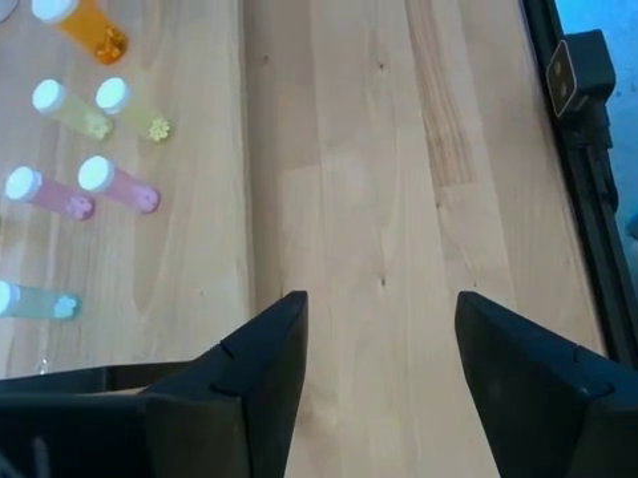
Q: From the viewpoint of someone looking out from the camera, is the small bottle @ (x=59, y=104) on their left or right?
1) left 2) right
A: 1
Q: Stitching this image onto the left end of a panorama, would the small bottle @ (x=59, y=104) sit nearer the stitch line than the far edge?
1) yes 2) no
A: 2
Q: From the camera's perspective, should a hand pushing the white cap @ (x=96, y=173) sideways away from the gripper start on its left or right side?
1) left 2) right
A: 2
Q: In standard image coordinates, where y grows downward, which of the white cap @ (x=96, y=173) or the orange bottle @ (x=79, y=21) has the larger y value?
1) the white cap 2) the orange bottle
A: 1
